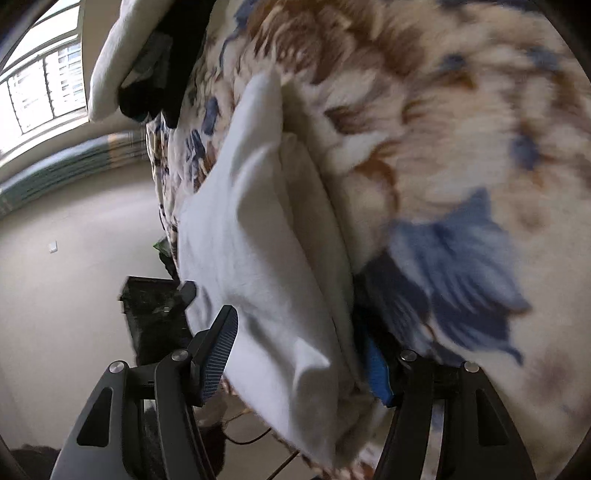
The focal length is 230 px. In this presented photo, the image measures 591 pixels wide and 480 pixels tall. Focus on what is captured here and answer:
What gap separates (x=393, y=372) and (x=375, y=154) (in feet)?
0.251

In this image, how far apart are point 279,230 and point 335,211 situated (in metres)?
0.024

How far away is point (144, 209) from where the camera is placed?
151.9cm

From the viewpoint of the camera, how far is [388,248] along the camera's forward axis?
7.7 cm

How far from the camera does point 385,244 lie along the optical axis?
7.7 cm

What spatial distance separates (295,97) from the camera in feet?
0.313

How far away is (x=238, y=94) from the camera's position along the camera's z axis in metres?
0.135

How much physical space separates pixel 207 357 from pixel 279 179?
0.076 m

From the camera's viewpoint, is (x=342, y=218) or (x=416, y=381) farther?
(x=342, y=218)

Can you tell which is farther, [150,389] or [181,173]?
[181,173]

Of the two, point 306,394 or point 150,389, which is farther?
point 306,394

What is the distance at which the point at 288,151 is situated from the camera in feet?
0.317

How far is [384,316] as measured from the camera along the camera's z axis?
3.34 inches

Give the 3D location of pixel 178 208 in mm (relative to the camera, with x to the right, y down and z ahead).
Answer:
(-202, -55, 361)

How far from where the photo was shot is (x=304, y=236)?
0.096 m

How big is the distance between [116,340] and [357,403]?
5.100ft

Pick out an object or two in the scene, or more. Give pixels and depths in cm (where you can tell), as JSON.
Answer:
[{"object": "window", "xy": [38, 87]}, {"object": "blanket", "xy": [462, 155], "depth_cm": 4.8}]

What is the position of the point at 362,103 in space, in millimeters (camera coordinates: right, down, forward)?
(24, -49, 70)
